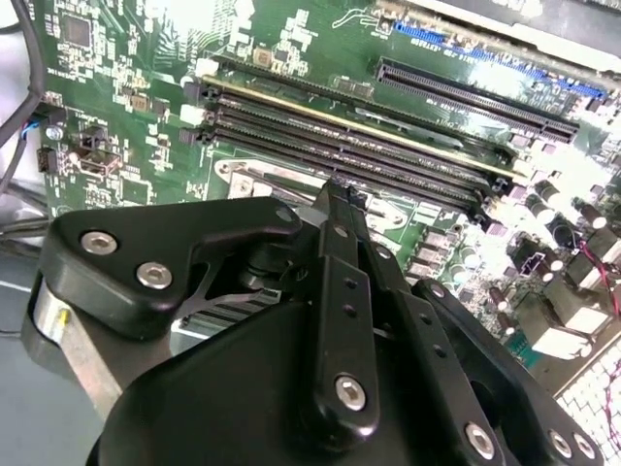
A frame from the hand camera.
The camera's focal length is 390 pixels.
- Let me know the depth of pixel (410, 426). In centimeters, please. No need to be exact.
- Around 7 centimeters
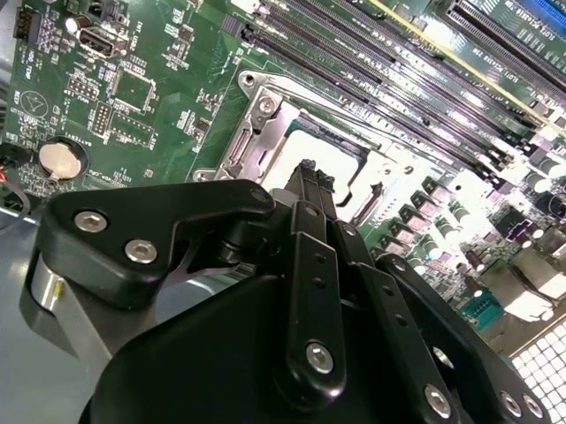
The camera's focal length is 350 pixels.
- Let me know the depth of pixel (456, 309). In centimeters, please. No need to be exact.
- Around 24 centimeters
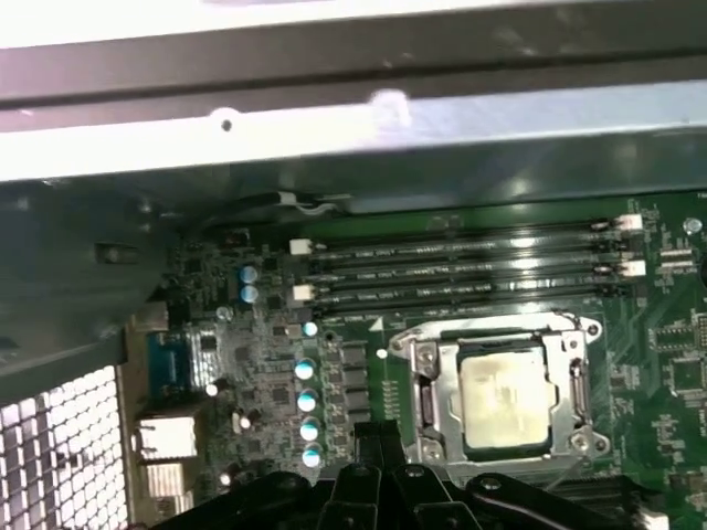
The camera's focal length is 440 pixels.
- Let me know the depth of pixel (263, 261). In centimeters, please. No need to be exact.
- Around 21 centimeters
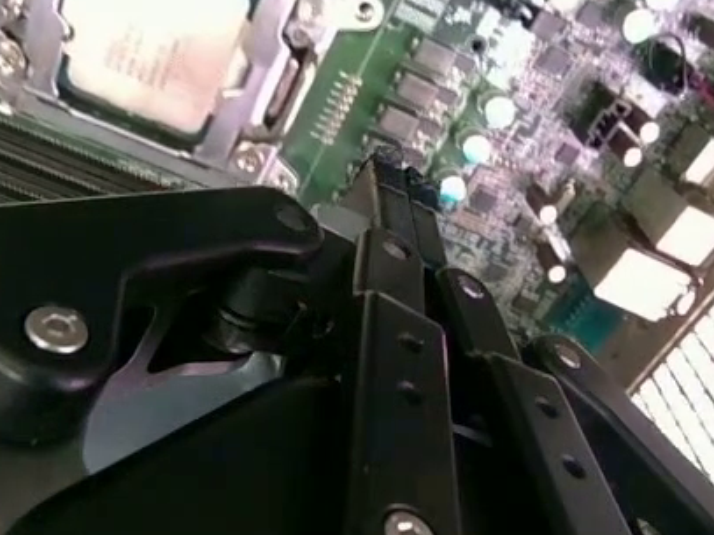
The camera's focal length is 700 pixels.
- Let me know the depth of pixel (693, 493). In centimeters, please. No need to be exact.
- Around 10 centimeters
